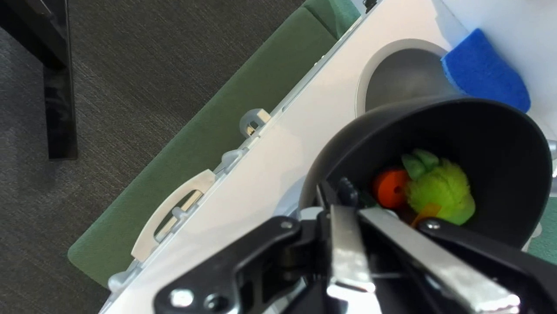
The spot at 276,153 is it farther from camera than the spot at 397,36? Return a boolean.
False
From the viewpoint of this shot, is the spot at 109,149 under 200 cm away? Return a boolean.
True
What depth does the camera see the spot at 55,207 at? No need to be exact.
Approximately 95 cm
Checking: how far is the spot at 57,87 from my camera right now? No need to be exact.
Approximately 93 cm
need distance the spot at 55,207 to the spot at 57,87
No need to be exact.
Approximately 35 cm
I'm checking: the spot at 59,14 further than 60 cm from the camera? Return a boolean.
True
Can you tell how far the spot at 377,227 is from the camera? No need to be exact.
Approximately 12 cm
